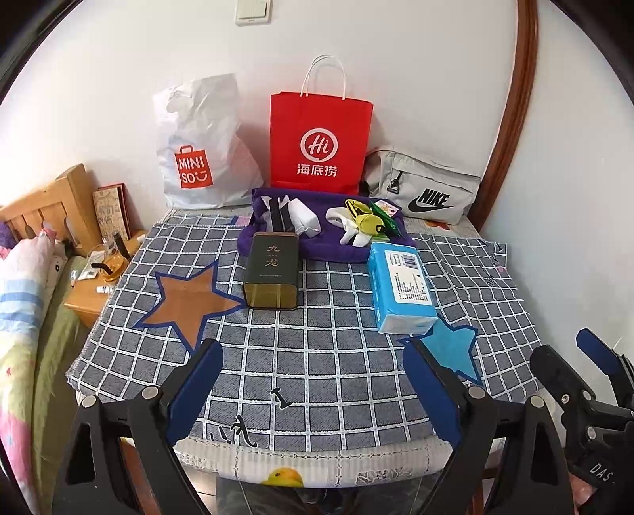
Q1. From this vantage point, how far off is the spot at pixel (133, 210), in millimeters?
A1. I'd estimate 707 mm.

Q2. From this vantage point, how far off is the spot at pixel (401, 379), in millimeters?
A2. I'd estimate 314 mm.

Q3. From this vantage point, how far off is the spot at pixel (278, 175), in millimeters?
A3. I'd estimate 566 mm.

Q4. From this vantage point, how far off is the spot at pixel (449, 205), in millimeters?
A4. I'd estimate 583 mm.

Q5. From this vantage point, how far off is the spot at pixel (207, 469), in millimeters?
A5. I'd estimate 204 mm.

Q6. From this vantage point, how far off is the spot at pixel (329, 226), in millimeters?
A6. I'd estimate 538 mm.

